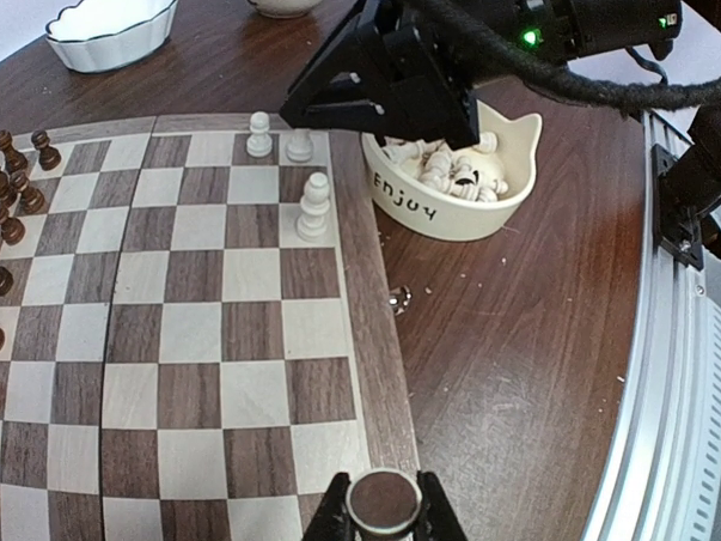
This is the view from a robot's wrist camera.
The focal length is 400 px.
Comparing the bowl at (443, 216) with the spot at pixel (156, 317), the object at greater depth is the bowl at (443, 216).
Comparing the spot at pixel (439, 526) and the spot at pixel (279, 369), the more distant object is the spot at pixel (279, 369).
Of the spot at pixel (164, 439) and the spot at pixel (457, 423), nearest the camera position is the spot at pixel (164, 439).
Of the spot at pixel (652, 399) and the spot at pixel (158, 259), the one farther from the camera is the spot at pixel (652, 399).
The distance of the spot at pixel (279, 369) from the bowl at (443, 216) is about 5 inches.
